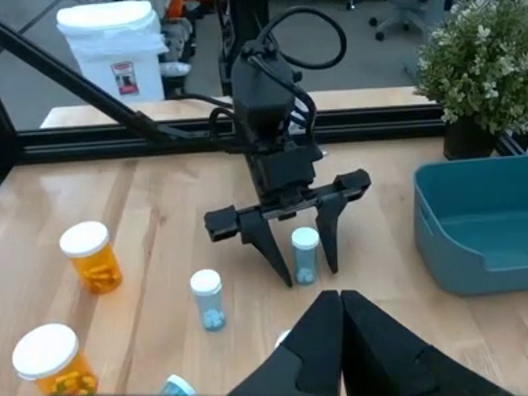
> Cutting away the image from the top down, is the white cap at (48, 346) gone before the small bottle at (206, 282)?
no
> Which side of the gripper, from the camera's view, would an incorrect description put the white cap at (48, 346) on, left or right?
right
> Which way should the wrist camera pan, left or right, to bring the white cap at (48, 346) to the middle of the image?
left
